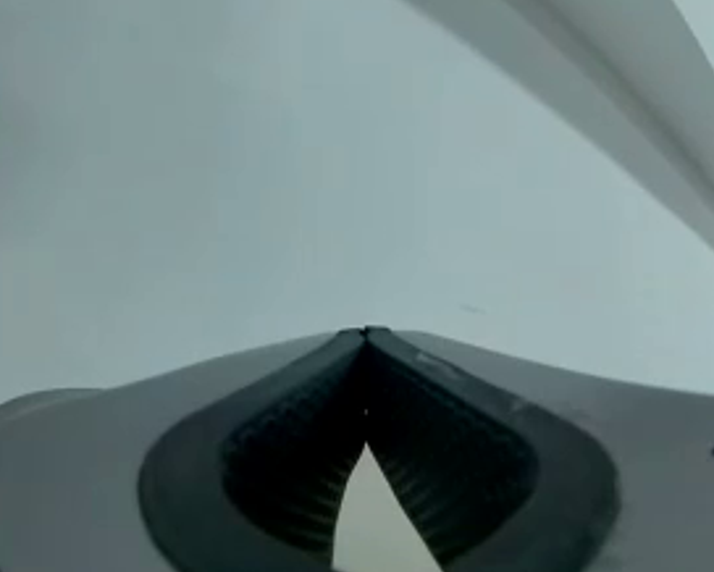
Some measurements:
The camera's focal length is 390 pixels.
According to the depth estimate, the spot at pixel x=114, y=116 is 258 millimetres from the camera.
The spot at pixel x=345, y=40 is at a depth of 323 millimetres.
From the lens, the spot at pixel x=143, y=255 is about 301 millimetres away.
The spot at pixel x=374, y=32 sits 333 millimetres from the camera.
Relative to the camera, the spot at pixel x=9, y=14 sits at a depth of 194 millimetres.
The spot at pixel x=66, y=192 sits 260 millimetres from the camera.
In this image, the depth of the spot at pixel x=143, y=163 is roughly 280 millimetres.
